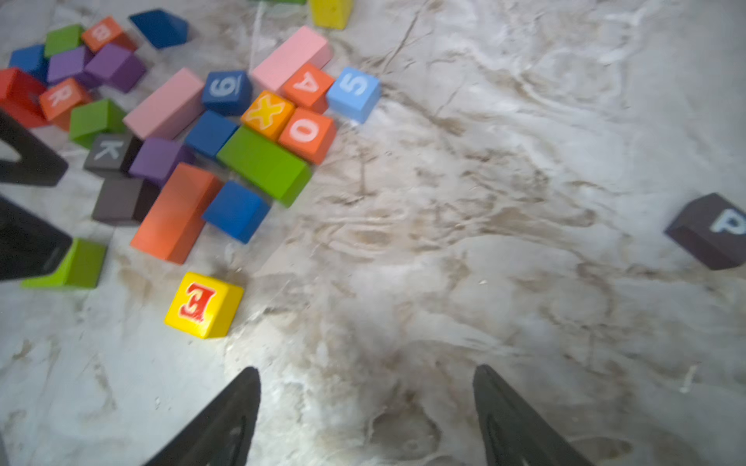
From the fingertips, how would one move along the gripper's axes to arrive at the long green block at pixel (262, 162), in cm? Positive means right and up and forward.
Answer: (-7.2, 4.8, 11.4)
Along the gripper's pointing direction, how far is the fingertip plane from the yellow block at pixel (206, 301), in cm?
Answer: 5.1
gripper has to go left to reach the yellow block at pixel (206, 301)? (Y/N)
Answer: Y
